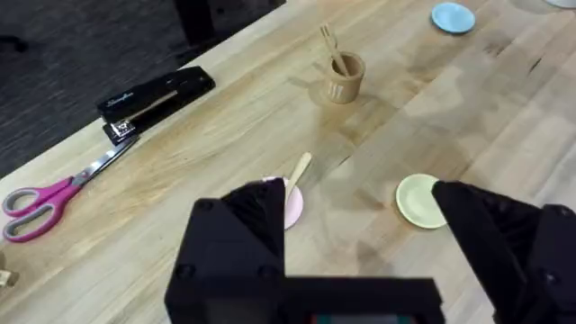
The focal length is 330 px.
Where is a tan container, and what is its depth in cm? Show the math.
Pixel: (340, 86)
Edges: (336, 103), (351, 53)
Apparent size = √((351 - 336)² + (103 - 53)²) = 52 px
Physical size ≈ 8.0 cm
Depth = focal length · physical size / apparent size = 330 · 8.0 / 52 = 50.8 cm
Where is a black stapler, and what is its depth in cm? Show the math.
Pixel: (135, 109)
Edges: (147, 82), (164, 117)
Apparent size = √((164 - 147)² + (117 - 82)²) = 39 px
Physical size ≈ 5.9 cm
Depth = focal length · physical size / apparent size = 330 · 5.9 / 39 = 49.9 cm
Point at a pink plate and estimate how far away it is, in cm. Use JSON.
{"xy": [294, 206], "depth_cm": 44.9}
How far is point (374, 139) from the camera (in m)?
0.509
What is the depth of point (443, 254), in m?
0.431
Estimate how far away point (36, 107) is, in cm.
157.9
